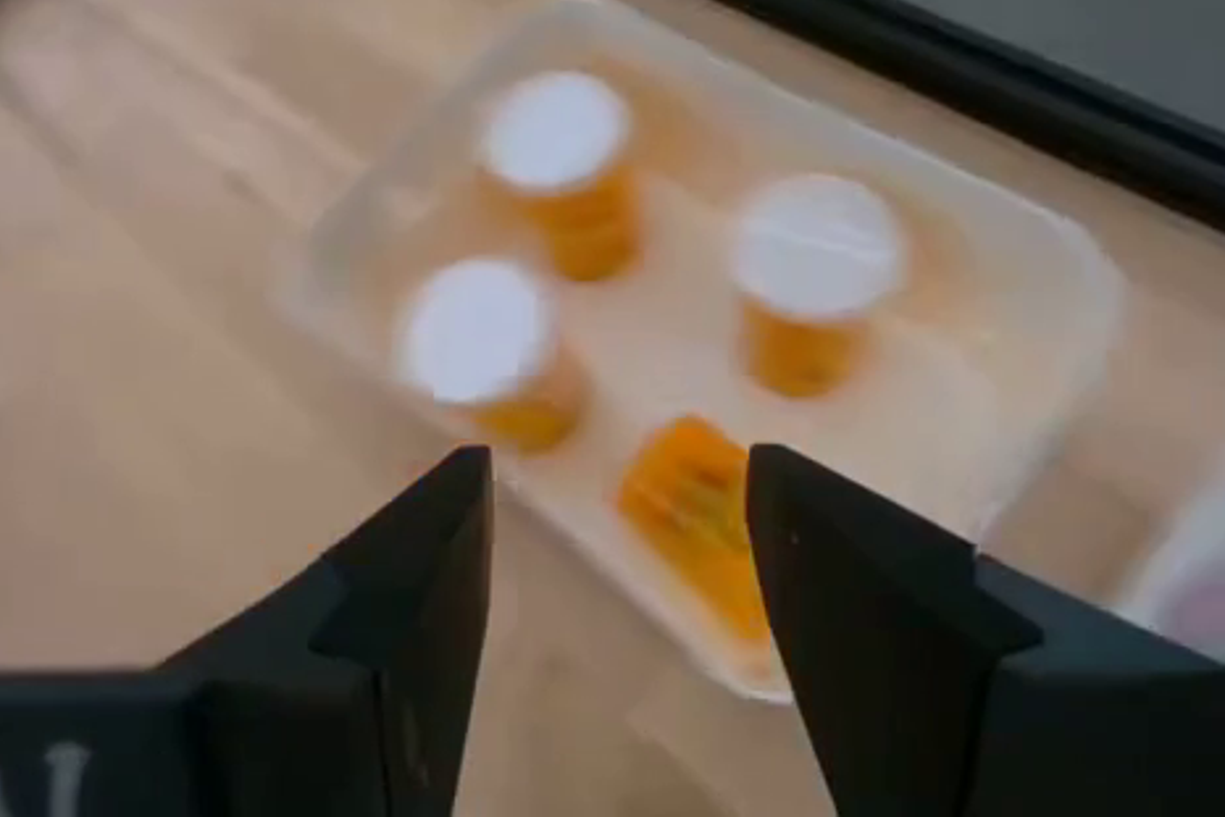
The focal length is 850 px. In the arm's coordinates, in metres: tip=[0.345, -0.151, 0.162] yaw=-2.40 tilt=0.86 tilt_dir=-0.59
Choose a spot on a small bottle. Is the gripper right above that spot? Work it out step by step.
Small bottle: pixel (555, 135)
Going straight down, the gripper lands at: (739, 647)
Error right in the image ≈ -0.040 m
Error up in the image ≈ 0.146 m
Image right, in the arm's axes = (cos(yaw), sin(yaw)) = (cos(-2.40), sin(-2.40)) = (-0.737, -0.675)
Image up, in the arm's axes = (-sin(yaw), cos(yaw)) = (0.675, -0.737)
Move = error right × image right + error up × image up = -0.040 × (-0.737, -0.675) + 0.146 × (0.675, -0.737) = (0.128, -0.081) m
Target = tip + move = (0.345, -0.151) + (0.128, -0.081) = (0.473, -0.232) m
Distance to move = √(0.128² + (-0.081)²) = 0.151 m
Lined up (within 0.02 m)? 0.151 ≥ 0.02, so no
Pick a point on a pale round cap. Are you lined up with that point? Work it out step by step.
Pale round cap: pixel (818, 242)
Going straight down, the gripper lands at: (739, 647)
Error right in the image ≈ 0.033 m
Error up in the image ≈ 0.093 m
Image right, in the arm's axes = (cos(yaw), sin(yaw)) = (cos(-2.40), sin(-2.40)) = (-0.737, -0.675)
Image up, in the arm's axes = (-sin(yaw), cos(yaw)) = (0.675, -0.737)
Move = error right × image right + error up × image up = 0.033 × (-0.737, -0.675) + 0.093 × (0.675, -0.737) = (0.038, -0.091) m
Target = tip + move = (0.345, -0.151) + (0.038, -0.091) = (0.383, -0.242) m
Distance to move = √(0.038² + (-0.091)²) = 0.099 m
Lined up (within 0.02 m)? 0.099 ≥ 0.02, so no
